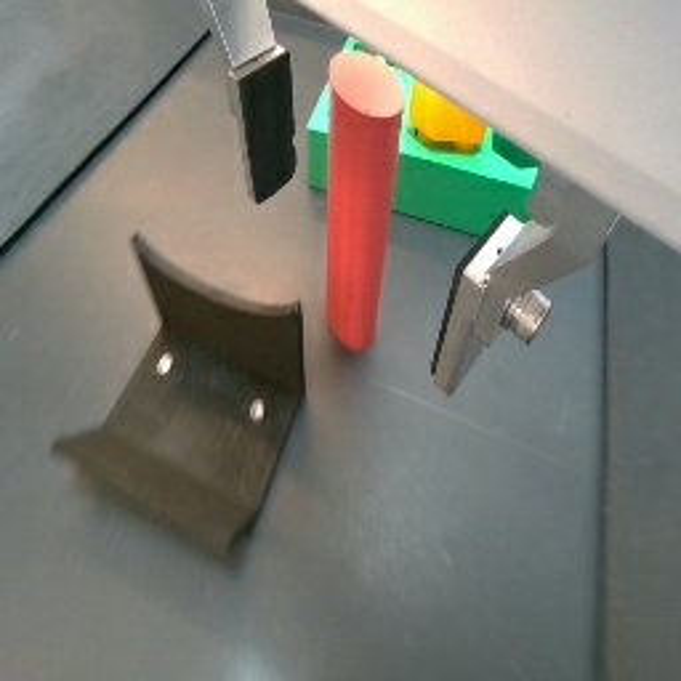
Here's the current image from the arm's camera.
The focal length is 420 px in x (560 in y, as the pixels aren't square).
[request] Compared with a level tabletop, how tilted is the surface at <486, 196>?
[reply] 90°.
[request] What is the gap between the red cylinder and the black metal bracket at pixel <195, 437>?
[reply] 1.5 inches.
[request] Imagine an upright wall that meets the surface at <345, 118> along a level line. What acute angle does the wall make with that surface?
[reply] 1°.
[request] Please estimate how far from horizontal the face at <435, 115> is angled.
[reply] 82°.
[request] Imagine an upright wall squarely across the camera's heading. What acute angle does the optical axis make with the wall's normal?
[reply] 54°.
